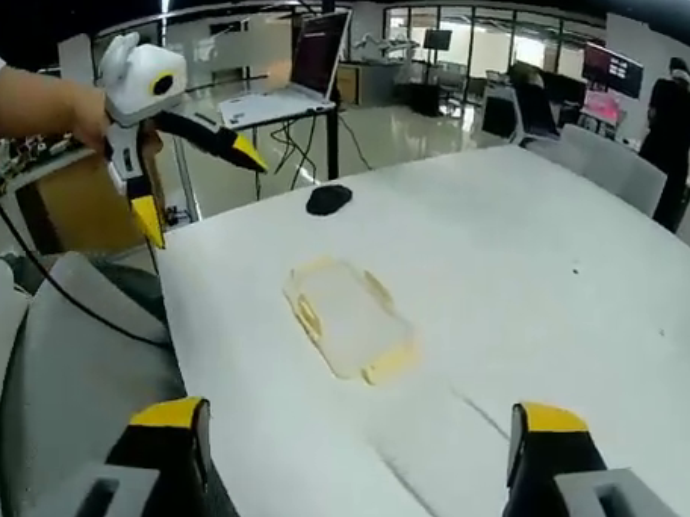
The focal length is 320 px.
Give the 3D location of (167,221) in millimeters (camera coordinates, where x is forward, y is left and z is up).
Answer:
(1903, 1200, 242)

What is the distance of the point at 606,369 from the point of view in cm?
29.9

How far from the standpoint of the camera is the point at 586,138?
852mm

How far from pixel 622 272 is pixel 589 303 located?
6.78 inches

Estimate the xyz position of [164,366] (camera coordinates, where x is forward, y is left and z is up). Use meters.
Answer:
(0.332, 0.223, -0.134)

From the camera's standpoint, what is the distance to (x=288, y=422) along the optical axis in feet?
0.928

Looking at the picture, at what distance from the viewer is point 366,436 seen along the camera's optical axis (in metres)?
0.272

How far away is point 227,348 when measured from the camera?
0.352 meters

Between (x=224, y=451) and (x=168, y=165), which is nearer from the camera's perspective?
(x=224, y=451)

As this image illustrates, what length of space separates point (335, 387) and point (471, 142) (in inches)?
150.23

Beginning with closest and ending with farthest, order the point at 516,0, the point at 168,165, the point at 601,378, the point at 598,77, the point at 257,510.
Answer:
the point at 257,510 < the point at 601,378 < the point at 598,77 < the point at 168,165 < the point at 516,0

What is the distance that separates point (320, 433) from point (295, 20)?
20.728 feet

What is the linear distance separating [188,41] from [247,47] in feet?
3.685

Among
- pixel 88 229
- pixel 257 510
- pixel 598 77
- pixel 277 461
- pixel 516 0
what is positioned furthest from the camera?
pixel 516 0

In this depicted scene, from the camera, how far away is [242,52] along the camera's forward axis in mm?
4648

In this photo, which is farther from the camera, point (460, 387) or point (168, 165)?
point (168, 165)

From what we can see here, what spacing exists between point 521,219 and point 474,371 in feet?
1.325

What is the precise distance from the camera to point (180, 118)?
272 millimetres

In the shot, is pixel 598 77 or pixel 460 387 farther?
pixel 598 77

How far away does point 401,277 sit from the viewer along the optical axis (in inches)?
17.87

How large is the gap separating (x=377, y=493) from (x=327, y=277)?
29.6 centimetres

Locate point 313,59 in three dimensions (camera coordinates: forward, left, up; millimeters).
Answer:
(747, 89, 543)

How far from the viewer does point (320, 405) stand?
0.299 m
